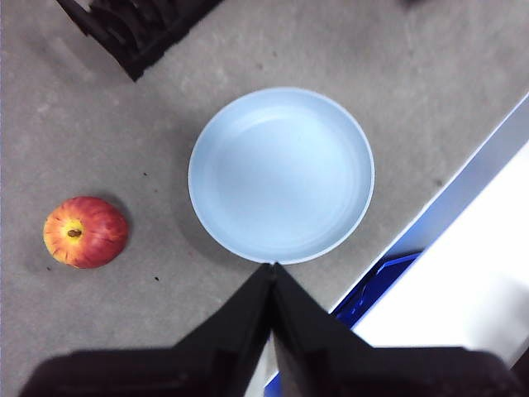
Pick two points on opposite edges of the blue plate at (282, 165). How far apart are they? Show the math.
Actual size ≈ 19.7 cm
Edge pixels: (188, 175), (374, 175)
Size in the image = 374 − 188 = 186 px
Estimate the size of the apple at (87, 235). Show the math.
Actual size ≈ 7.2 cm
Edge pixels: (58, 206), (111, 259)
Size in the image = √((111 − 58)² + (259 − 206)²) = 75 px
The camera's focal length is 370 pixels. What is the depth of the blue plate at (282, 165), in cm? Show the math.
Depth = focal length × actual size ÷ size in the image = 370 × 19.7 ÷ 186 = 39.2 cm
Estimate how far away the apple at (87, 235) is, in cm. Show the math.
Depth = focal length × actual size ÷ size in the image = 370 × 7.2 ÷ 75 = 35.5 cm
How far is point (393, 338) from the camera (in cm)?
42.4
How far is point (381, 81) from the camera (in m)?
0.442
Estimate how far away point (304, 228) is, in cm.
39.6
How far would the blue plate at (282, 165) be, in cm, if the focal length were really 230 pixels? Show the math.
Depth = focal length × actual size ÷ size in the image = 230 × 19.7 ÷ 186 = 24.4 cm
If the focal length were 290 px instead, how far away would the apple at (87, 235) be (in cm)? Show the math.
Depth = focal length × actual size ÷ size in the image = 290 × 7.2 ÷ 75 = 27.8 cm
